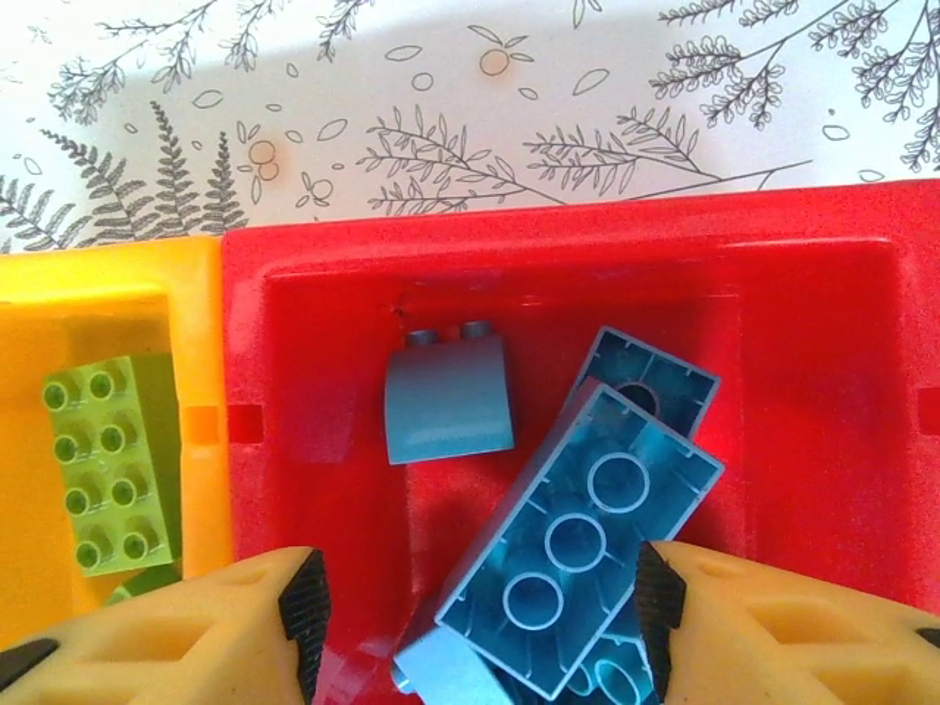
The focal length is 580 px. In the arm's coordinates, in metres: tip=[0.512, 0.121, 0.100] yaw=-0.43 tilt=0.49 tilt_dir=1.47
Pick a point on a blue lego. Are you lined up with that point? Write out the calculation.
Blue lego: at (614, 481)
Spot straight below the gripper: (507, 514)
Gap right in the image ≈ 0.023 m
Gap up in the image ≈ 0.007 m
Image right, in the arm's axes = (cos(yaw), sin(yaw)) = (cos(-0.43), sin(-0.43)) = (0.909, -0.417)
Image up, in the arm's axes = (-sin(yaw), cos(yaw)) = (0.417, 0.909)
Move = gap right × image right + gap up × image up = 0.023 × (0.909, -0.417) + 0.007 × (0.417, 0.909) = (0.024, -0.003) m
New position = tip + move = (0.512, 0.121) + (0.024, -0.003) = (0.536, 0.118) m
Distance to move = √(0.024² + (-0.003)²) = 0.024 m
Lined up (within 0.02 m)? 0.024 ≥ 0.02, so no
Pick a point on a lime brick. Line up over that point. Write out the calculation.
Lime brick: at (112, 407)
Spot straight below the gripper: (507, 514)
Gap right in the image ≈ -0.120 m
Gap up in the image ≈ 0.023 m
Image right, in the arm's axes = (cos(yaw), sin(yaw)) = (cos(-0.43), sin(-0.43)) = (0.909, -0.417)
Image up, in the arm's axes = (-sin(yaw), cos(yaw)) = (0.417, 0.909)
Move = gap right × image right + gap up × image up = -0.120 × (0.909, -0.417) + 0.023 × (0.417, 0.909) = (-0.099, 0.071) m
New position = tip + move = (0.512, 0.121) + (-0.099, 0.071) = (0.413, 0.192) m
Distance to move = √((-0.099)² + 0.071²) = 0.122 m
Lined up before moving (within 0.02 m)? 0.122 ≥ 0.02, so no
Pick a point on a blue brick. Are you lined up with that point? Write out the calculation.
Blue brick: at (661, 382)
Spot straight below the gripper: (507, 514)
Gap right in the image ≈ 0.037 m
Gap up in the image ≈ 0.028 m
Image right, in the arm's axes = (cos(yaw), sin(yaw)) = (cos(-0.43), sin(-0.43)) = (0.909, -0.417)
Image up, in the arm's axes = (-sin(yaw), cos(yaw)) = (0.417, 0.909)
Move = gap right × image right + gap up × image up = 0.037 × (0.909, -0.417) + 0.028 × (0.417, 0.909) = (0.045, 0.010) m
New position = tip + move = (0.512, 0.121) + (0.045, 0.010) = (0.557, 0.131) m
Distance to move = √(0.045² + 0.010²) = 0.046 m
Lined up (within 0.02 m)? 0.046 ≥ 0.02, so no
